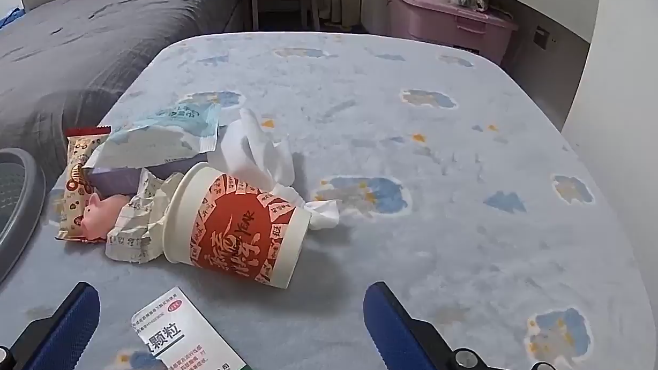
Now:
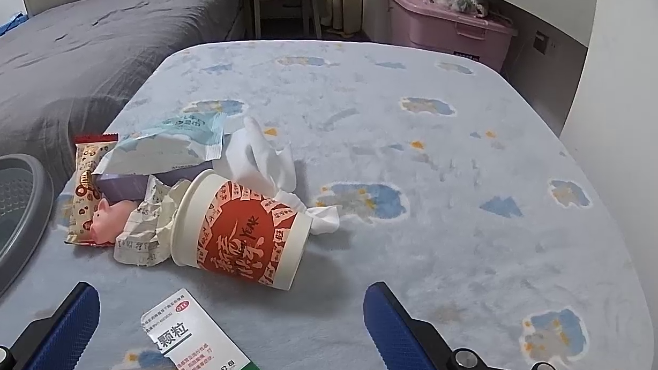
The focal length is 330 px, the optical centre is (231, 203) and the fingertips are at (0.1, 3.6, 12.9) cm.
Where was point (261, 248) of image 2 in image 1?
[257, 244]
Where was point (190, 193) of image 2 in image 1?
[182, 186]
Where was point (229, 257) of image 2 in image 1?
[223, 254]
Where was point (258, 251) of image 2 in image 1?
[254, 248]
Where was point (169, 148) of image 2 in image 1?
[162, 140]
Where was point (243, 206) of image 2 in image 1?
[238, 200]
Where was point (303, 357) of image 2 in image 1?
[300, 359]
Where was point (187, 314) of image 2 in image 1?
[180, 314]
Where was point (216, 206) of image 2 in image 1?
[210, 200]
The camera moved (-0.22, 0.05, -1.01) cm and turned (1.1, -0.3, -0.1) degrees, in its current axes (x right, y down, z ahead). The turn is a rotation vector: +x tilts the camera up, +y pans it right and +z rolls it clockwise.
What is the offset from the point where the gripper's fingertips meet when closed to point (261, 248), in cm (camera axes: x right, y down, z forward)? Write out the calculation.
Same point in image 1: (257, 244)
Lens distortion: small
Corrected for the turn = (257, 244) rotated by (-1.1, 0.3, 0.1) degrees = (259, 251)
Shift in y = 251 - 248 = 3 px, too small to triangulate
Depth ≈ 20.0 cm
Right of the camera = (x - centre x) * depth / focal length = (261 - 231) * 20.0 / 330 = 1.8 cm
Down from the camera = (y - centre y) * depth / focal length = (248 - 203) * 20.0 / 330 = 2.7 cm
Offset = (right, down, depth) - fingertips = (1.8, 2.7, 20.0) - (0.1, 3.6, 12.9) = (1.7, -0.9, 7.1) cm
Is that point where the fingertips would close? no
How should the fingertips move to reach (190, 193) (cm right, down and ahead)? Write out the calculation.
Same point in image 1: (182, 186)
Lens distortion: small
Corrected for the turn = (182, 186) rotated by (-1.1, 0.3, 0.1) degrees = (184, 192)
Shift in x = 184 - 190 = -6 px, too small to triangulate
Depth ≈ 21.1 cm
Right of the camera = (x - centre x) * depth / focal length = (190 - 231) * 21.1 / 330 = -2.6 cm
Down from the camera = (y - centre y) * depth / focal length = (193 - 203) * 21.1 / 330 = -0.6 cm
Offset = (right, down, depth) - fingertips = (-2.6, -0.6, 21.1) - (0.1, 3.6, 12.9) = (-2.7, -4.2, 8.2) cm
Is that point where the fingertips would close? no
